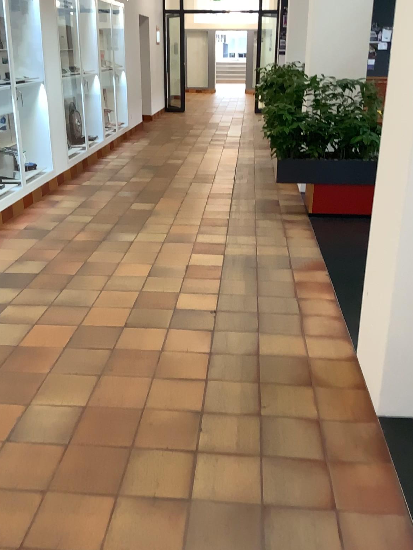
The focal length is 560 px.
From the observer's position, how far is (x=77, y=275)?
396 cm

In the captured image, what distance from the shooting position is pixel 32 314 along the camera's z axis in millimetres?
3360

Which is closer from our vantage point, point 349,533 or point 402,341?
point 349,533

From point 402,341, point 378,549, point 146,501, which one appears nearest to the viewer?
point 378,549

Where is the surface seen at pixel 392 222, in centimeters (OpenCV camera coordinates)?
(76, -22, 229)

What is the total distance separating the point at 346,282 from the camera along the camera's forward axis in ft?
12.9

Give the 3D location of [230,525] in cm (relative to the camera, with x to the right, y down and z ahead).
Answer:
(8, 83, 190)

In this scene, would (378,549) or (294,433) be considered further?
(294,433)

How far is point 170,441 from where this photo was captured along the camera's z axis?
230 centimetres

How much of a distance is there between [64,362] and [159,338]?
0.53 metres

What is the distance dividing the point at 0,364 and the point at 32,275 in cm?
123

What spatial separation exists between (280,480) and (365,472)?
331mm

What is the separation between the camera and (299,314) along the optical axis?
3.42 metres

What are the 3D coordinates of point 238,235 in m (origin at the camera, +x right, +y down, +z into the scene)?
(0.27, -0.34, 4.77)

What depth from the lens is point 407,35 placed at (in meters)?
2.07

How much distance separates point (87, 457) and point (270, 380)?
3.10 ft

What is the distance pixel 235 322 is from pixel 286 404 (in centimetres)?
83

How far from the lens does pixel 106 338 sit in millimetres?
3092

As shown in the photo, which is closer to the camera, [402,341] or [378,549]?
[378,549]

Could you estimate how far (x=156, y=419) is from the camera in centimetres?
243

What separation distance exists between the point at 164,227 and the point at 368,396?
9.30 feet

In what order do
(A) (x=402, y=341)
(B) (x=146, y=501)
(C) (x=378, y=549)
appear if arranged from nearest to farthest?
(C) (x=378, y=549) < (B) (x=146, y=501) < (A) (x=402, y=341)

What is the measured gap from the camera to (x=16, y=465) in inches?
84.8
